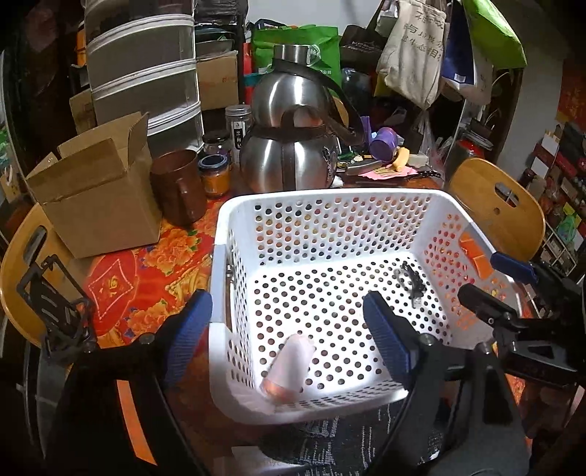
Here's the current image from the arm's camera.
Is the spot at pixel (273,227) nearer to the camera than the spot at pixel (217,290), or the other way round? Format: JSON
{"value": "spot at pixel (217,290)"}

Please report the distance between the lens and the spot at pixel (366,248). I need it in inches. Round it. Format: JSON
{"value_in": 12}

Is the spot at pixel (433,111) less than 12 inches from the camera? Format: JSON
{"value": false}

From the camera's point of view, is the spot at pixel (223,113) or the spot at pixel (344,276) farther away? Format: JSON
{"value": "spot at pixel (223,113)"}

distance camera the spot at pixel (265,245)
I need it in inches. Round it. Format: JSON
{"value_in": 11}

